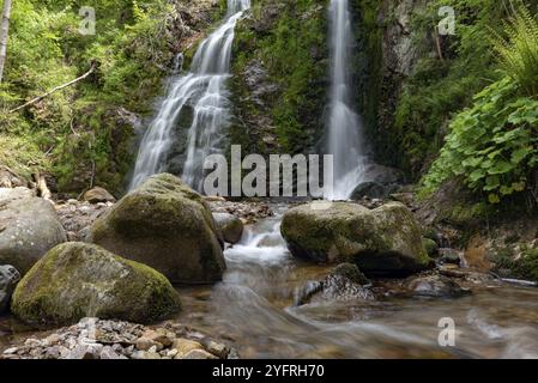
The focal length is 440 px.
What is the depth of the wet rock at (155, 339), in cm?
297.9
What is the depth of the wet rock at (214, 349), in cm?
299.0
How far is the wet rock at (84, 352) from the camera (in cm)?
273.6
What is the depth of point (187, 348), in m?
2.957
